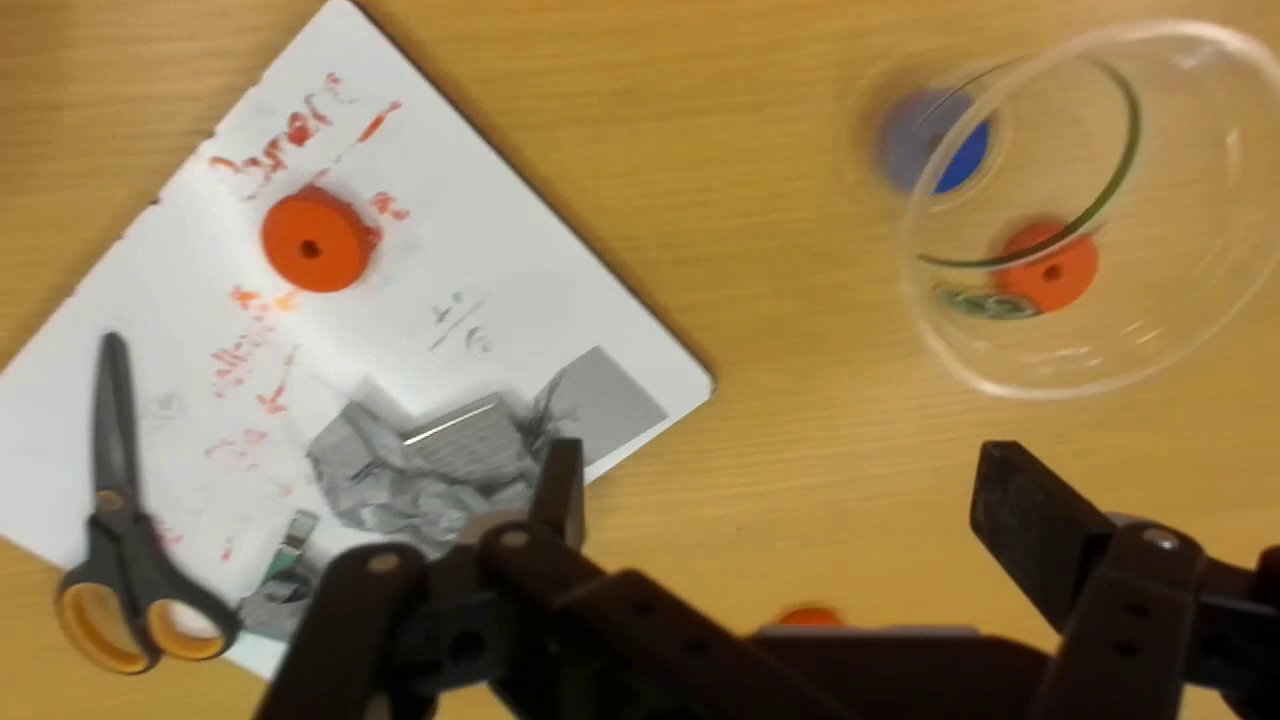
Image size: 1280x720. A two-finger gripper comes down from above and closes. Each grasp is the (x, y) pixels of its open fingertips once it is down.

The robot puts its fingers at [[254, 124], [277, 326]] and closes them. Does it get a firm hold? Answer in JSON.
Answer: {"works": false, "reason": "slips"}

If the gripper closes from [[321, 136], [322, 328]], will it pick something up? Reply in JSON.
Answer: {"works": true}

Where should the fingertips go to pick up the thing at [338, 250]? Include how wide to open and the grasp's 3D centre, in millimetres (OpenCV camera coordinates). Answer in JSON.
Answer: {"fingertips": [[251, 180], [384, 291]], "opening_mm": 59, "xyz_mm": [-119, -47, 272]}

